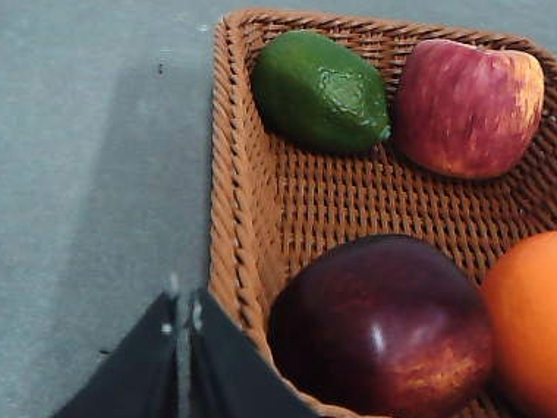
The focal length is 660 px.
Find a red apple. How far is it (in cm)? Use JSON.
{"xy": [469, 103], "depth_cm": 32.3}
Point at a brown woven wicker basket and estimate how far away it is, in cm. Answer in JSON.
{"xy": [286, 203], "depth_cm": 33.2}
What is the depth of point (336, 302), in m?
0.204
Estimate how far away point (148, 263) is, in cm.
30.3
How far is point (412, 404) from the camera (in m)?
0.192
